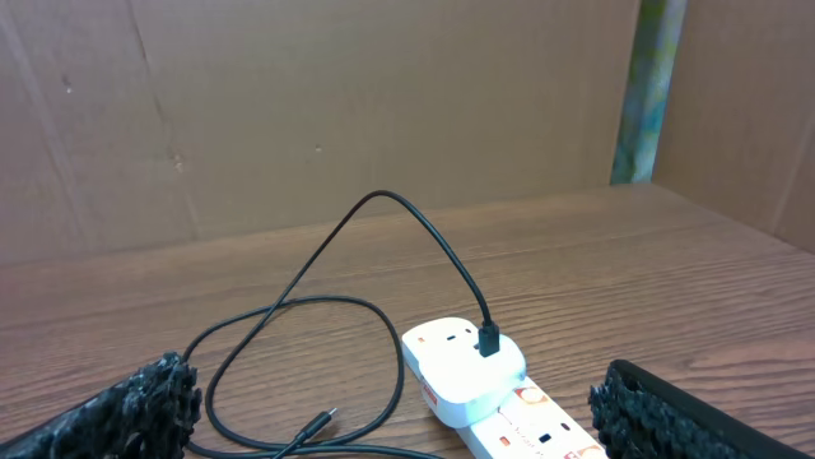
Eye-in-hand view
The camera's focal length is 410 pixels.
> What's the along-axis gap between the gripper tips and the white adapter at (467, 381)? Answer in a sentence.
In the gripper's forward direction, the gap from the tips to the white adapter at (467, 381) measures 5.1 in.
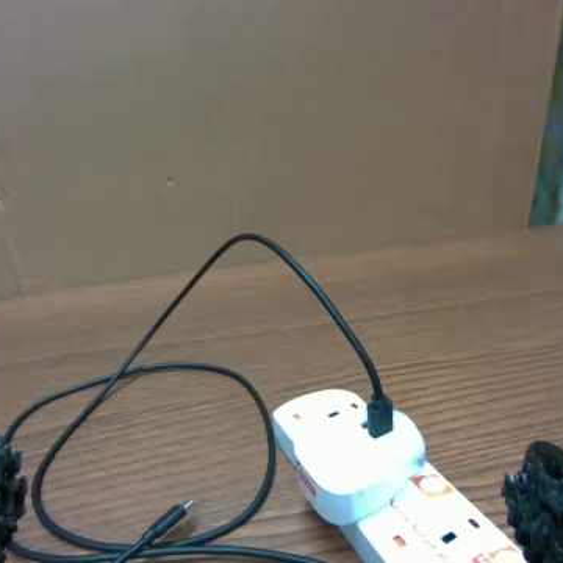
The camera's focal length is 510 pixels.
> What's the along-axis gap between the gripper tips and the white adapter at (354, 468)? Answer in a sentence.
In the gripper's forward direction, the gap from the tips to the white adapter at (354, 468) measures 5.1 in.
